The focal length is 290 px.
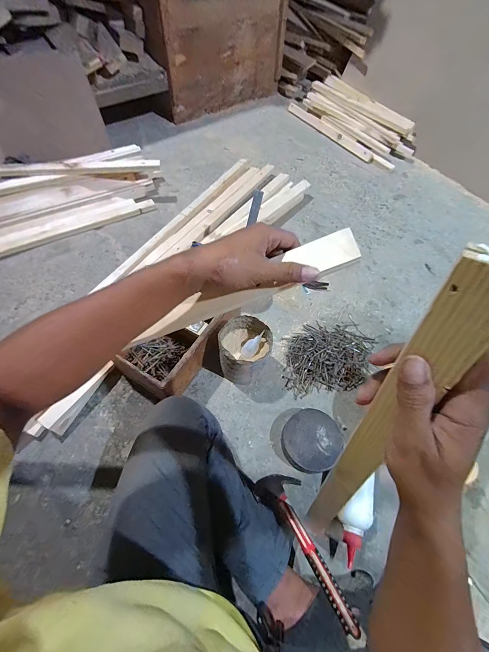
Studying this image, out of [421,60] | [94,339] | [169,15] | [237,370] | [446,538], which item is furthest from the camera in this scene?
[421,60]

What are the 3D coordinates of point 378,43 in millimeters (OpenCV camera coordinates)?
(695, -1472, 1500)

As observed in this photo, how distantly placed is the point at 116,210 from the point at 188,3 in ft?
3.247

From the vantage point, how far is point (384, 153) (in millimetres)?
1419

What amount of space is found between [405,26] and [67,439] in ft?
7.265

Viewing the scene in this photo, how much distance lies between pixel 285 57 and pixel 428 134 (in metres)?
0.956

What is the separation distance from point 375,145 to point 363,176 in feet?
0.849

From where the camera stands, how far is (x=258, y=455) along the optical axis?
676 mm

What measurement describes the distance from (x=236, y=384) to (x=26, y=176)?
103.1 centimetres

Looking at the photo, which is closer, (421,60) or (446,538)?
(446,538)

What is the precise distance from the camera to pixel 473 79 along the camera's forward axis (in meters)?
1.296

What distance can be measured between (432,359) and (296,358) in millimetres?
607

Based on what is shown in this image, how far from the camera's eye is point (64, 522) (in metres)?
0.593

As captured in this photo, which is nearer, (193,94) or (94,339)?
(94,339)

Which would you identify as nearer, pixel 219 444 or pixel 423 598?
pixel 423 598

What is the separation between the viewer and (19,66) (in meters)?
1.088

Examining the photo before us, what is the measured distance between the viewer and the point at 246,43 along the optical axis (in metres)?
1.480

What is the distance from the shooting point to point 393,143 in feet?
4.686

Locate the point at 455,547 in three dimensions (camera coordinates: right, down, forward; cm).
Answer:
(15.9, 16.7, 21.8)

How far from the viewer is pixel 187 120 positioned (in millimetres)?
1518

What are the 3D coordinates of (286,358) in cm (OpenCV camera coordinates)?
(11.6, 9.0, 80.3)

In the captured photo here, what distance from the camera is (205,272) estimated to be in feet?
0.907

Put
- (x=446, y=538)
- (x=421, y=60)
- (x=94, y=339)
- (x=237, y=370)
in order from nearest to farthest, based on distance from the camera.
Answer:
(x=446, y=538), (x=94, y=339), (x=237, y=370), (x=421, y=60)
